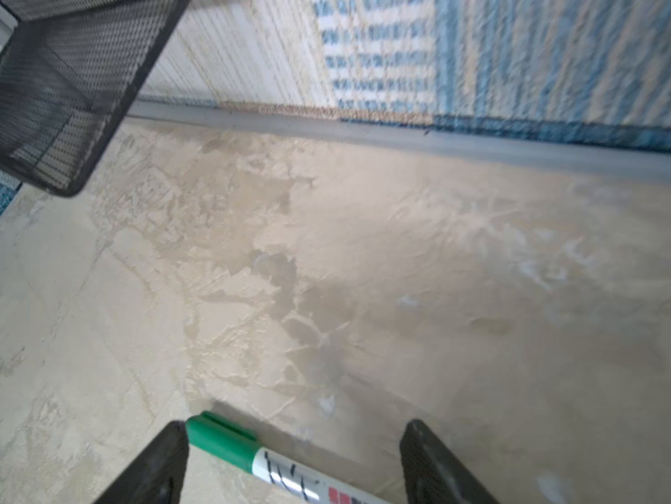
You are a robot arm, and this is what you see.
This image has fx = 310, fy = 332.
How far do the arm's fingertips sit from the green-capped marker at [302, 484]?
3.6 cm
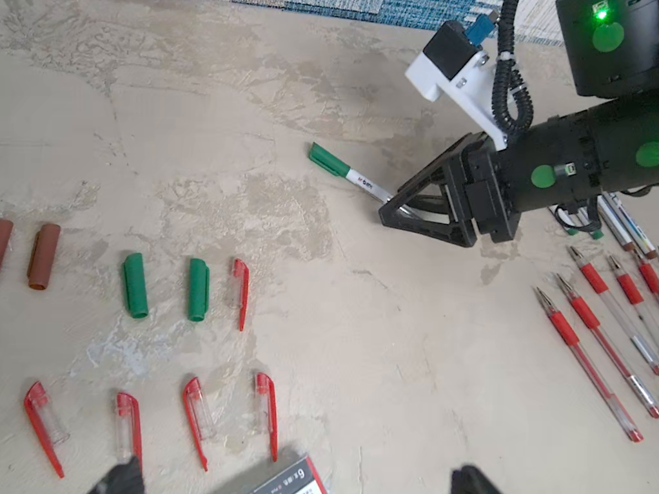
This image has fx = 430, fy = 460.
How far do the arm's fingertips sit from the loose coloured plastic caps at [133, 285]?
23.0 cm
